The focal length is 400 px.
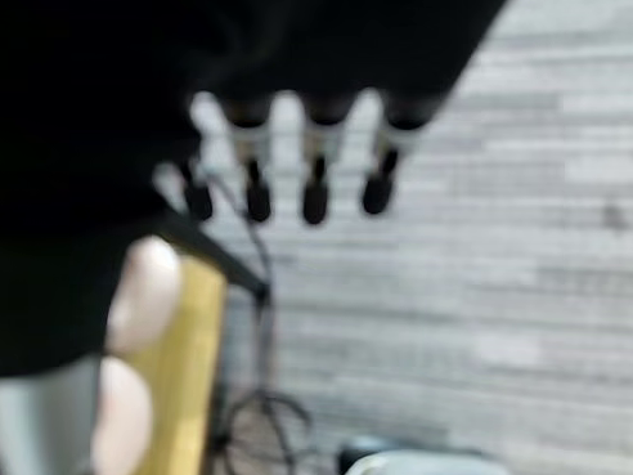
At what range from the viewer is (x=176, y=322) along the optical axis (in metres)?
0.506

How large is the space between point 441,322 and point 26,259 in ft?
1.795

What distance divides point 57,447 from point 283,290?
1.708 ft

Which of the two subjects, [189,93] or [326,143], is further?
[326,143]

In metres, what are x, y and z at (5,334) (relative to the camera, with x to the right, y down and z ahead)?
(-0.055, 0.017, 0.068)

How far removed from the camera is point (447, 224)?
0.599 meters

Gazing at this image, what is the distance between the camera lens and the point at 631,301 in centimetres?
52.1

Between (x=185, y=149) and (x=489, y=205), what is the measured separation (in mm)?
593

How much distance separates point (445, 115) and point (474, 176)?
0.375ft

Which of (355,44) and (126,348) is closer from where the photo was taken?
(355,44)

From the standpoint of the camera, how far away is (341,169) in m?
0.663

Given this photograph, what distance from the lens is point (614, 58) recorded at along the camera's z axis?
0.640 meters

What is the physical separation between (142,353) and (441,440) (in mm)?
400

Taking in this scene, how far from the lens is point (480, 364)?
52.4cm

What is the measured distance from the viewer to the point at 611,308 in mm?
522

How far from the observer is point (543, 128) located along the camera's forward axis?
62.3cm

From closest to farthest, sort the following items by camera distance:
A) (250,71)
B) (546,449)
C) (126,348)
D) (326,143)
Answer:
(250,71) → (326,143) → (126,348) → (546,449)

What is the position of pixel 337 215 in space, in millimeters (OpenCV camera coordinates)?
(33, -33, 636)

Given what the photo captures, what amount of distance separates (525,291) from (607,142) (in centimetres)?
24.2

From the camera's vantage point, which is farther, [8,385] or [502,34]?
[502,34]

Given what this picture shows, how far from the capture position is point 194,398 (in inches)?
18.39

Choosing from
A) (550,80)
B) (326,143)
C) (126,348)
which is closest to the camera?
(326,143)

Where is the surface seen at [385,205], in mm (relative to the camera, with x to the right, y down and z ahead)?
(27, -12, 164)
